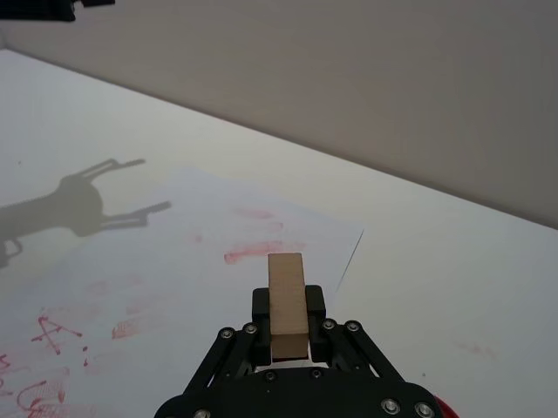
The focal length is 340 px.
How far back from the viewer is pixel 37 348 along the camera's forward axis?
25.0cm

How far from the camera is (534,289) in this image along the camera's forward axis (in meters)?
0.30

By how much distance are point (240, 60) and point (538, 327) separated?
0.41m

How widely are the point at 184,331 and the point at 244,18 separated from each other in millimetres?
344

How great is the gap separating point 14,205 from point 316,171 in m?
0.33

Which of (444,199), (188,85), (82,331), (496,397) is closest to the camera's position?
(496,397)

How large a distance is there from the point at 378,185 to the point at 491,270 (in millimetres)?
137

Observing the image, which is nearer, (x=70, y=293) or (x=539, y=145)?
(x=70, y=293)

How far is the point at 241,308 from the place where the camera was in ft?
0.88

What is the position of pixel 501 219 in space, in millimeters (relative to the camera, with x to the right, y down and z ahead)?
(235, 11, 356)

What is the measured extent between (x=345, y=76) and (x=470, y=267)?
0.23 metres

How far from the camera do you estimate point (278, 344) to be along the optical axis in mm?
153

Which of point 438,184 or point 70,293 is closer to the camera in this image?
point 70,293

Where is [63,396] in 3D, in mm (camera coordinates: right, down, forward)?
(-141, 124, 225)

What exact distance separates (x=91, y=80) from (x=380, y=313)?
0.53 meters

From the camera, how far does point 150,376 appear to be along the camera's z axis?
0.761 ft

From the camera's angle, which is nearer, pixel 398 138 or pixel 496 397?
pixel 496 397

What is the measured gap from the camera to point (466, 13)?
0.29 meters

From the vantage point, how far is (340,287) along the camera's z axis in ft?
0.96

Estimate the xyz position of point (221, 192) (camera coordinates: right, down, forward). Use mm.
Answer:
(-59, -18, 368)

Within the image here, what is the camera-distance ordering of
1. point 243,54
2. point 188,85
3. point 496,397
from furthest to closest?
1. point 188,85
2. point 243,54
3. point 496,397

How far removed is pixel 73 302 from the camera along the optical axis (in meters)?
0.28

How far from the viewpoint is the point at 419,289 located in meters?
0.29
